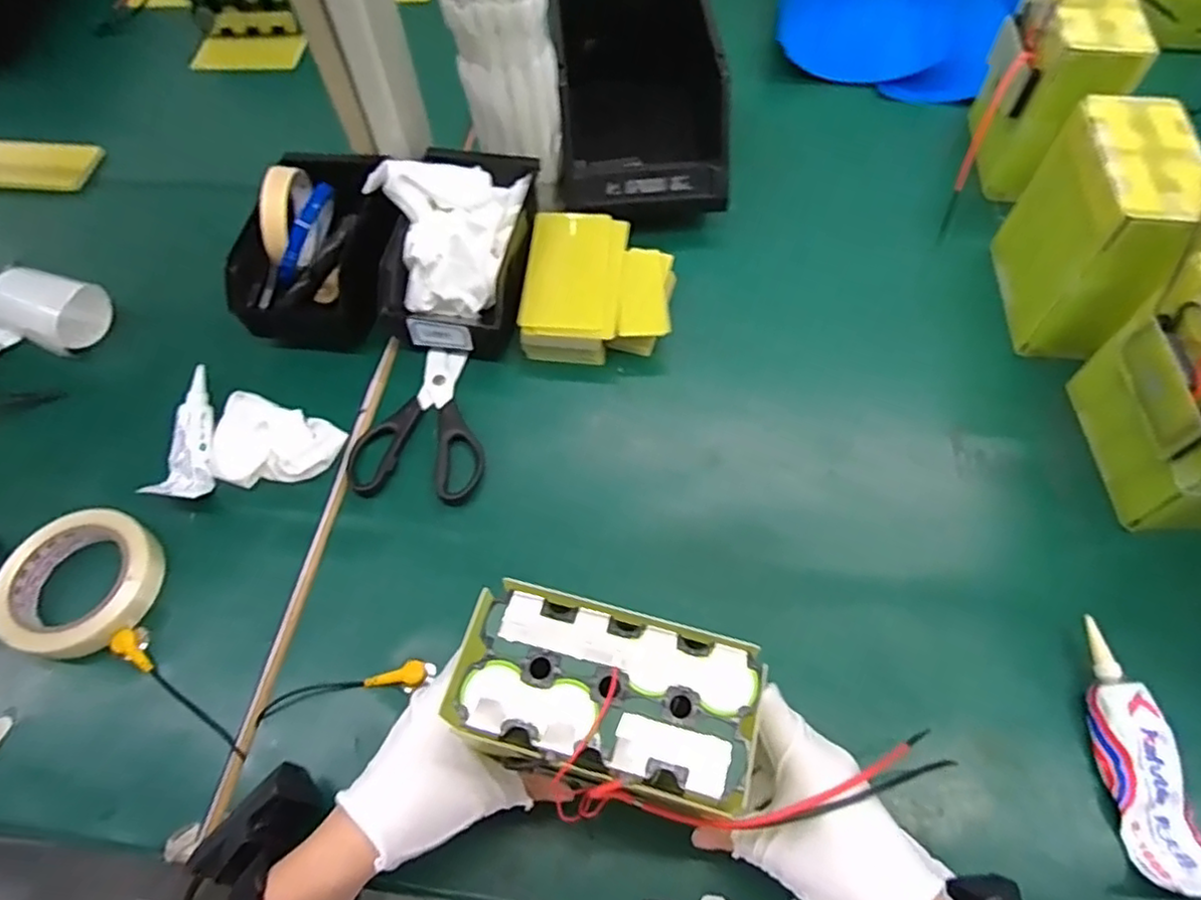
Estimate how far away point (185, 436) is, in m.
0.526
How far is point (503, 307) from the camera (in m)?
0.531
